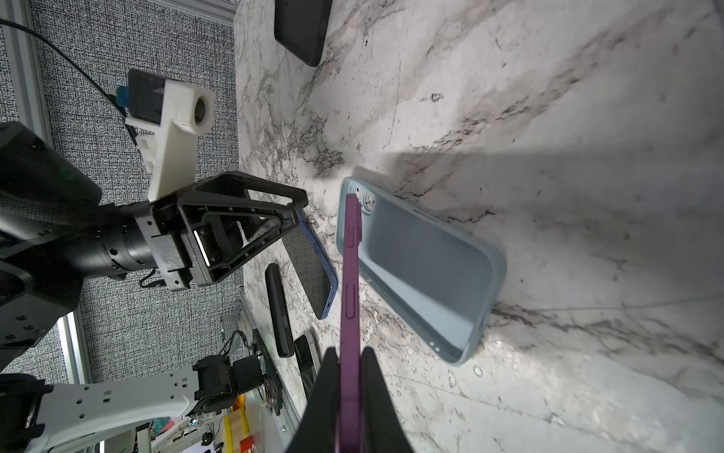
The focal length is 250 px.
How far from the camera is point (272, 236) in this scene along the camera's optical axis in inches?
8.11

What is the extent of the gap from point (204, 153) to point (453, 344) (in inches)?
30.31

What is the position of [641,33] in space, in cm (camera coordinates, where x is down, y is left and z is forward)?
(-5.9, -10.0, 8.7)

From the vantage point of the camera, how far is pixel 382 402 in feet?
0.220

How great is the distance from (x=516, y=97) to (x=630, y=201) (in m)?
0.060

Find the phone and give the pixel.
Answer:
(351, 293)

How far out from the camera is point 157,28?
613 millimetres

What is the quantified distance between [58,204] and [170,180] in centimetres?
7.3

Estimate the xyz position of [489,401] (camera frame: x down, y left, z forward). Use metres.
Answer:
(0.096, -0.077, 0.141)

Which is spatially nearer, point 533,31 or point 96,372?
point 533,31

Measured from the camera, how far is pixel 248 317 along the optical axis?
0.733 m

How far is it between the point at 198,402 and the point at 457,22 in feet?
2.015

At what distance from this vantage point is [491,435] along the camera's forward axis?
0.464ft

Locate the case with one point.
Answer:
(423,266)

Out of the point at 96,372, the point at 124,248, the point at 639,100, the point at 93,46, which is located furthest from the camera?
the point at 96,372

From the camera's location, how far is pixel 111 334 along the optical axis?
2.180 feet

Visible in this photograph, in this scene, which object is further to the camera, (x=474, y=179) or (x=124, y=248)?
(x=124, y=248)

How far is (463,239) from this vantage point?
0.468 feet

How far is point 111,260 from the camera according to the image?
0.701ft
